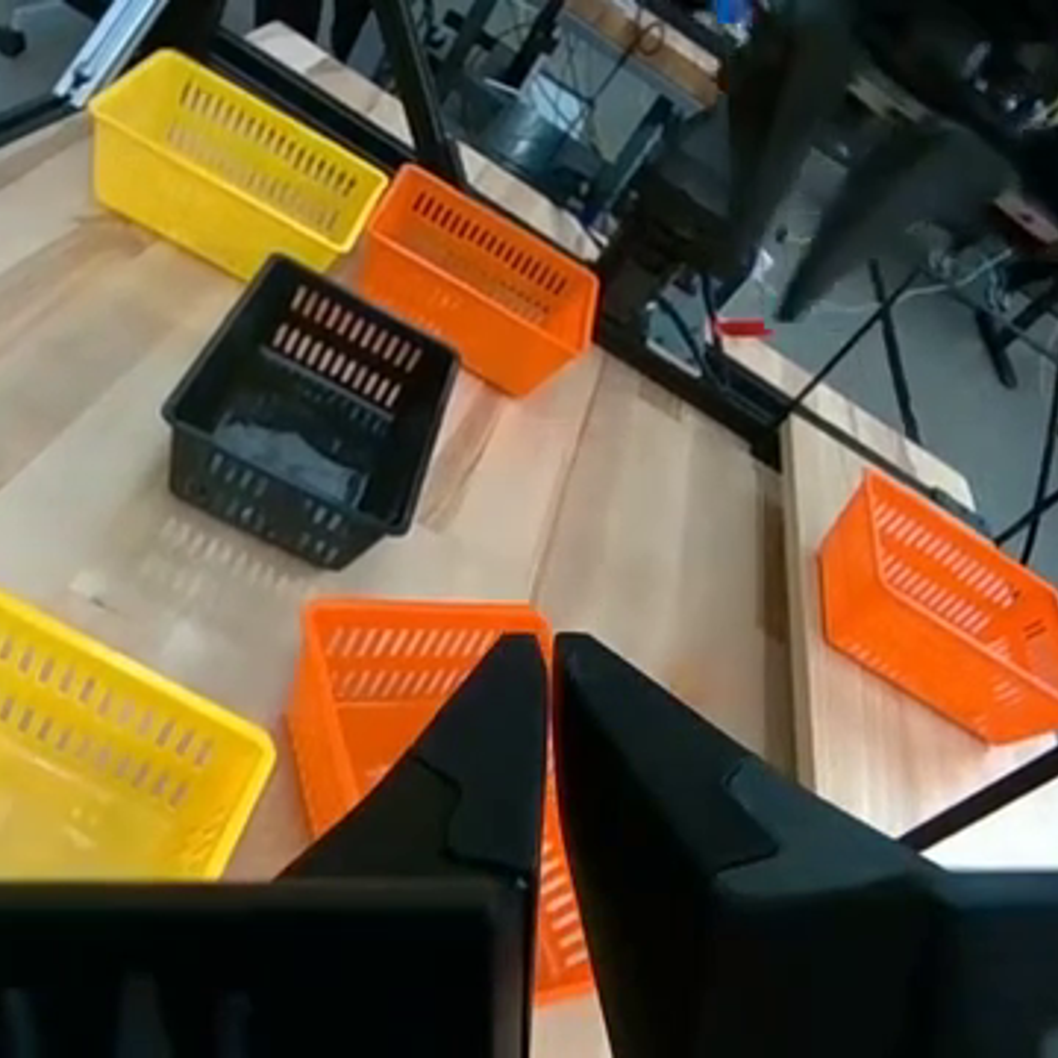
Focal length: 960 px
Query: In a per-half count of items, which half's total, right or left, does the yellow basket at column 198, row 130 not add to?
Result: Right.
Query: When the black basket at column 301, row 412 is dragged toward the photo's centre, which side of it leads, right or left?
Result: Right.
